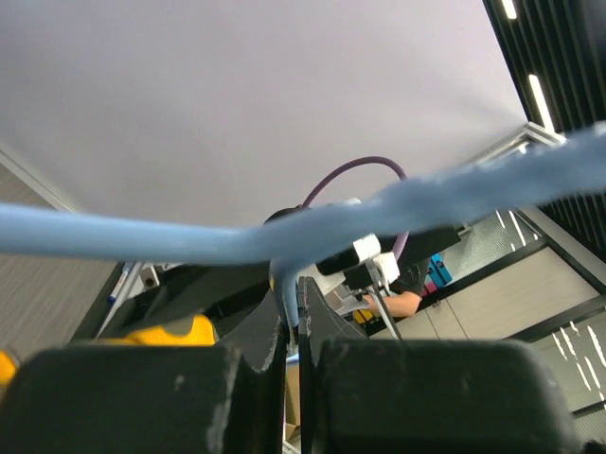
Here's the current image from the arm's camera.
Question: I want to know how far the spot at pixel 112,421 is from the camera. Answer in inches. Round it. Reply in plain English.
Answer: It's roughly 1 inch from the lens.

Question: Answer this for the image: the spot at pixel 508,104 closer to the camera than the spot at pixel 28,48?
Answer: nope

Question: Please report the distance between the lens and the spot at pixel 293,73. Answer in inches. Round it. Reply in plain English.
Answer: Close to 30 inches.

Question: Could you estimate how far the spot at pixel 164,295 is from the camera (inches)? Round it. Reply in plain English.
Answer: I'd estimate 9 inches.

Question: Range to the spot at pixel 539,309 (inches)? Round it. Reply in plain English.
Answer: 147 inches from the camera.

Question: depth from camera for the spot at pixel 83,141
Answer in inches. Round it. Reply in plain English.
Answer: 32 inches from the camera.

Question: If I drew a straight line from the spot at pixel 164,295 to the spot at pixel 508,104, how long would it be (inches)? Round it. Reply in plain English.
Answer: Roughly 34 inches in a straight line.

